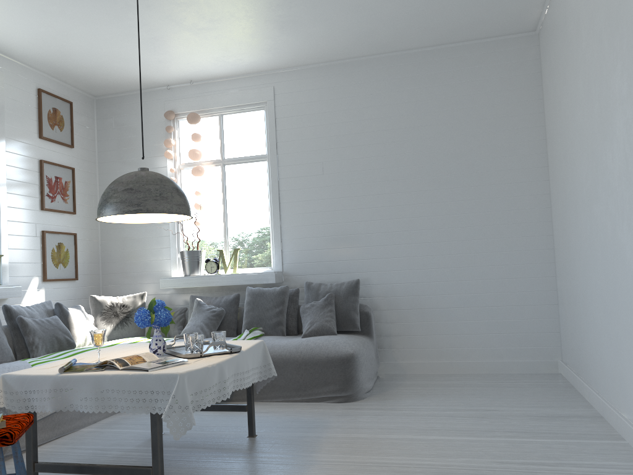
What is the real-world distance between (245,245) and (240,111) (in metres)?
1.69

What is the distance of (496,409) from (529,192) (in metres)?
2.55

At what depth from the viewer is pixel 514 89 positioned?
6012 mm

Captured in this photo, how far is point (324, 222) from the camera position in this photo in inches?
256

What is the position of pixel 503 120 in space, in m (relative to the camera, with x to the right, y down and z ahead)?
(2.06, -1.40, 6.03)

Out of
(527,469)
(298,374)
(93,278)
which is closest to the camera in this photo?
(527,469)

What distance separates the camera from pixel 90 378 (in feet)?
9.34

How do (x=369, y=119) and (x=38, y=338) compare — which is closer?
(x=38, y=338)

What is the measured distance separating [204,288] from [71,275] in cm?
159

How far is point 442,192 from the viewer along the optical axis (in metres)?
6.17

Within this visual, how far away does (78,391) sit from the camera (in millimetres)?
2861

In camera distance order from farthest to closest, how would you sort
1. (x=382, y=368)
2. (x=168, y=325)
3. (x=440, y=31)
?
(x=382, y=368) > (x=440, y=31) > (x=168, y=325)

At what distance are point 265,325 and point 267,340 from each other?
0.40 meters

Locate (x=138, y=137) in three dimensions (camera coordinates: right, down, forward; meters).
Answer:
(-2.32, -1.43, 7.15)

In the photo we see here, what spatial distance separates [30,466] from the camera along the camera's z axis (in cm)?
298

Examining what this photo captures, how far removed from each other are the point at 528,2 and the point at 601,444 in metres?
4.04

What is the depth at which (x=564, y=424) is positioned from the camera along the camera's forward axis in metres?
3.96

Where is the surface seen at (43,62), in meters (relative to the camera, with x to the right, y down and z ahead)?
(-3.04, -2.06, 6.11)

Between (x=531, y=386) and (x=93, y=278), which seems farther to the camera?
(x=93, y=278)

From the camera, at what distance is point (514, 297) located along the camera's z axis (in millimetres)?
5941

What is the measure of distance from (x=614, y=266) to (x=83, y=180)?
6071mm

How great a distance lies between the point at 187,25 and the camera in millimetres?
5383

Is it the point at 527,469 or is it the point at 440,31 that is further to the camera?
the point at 440,31
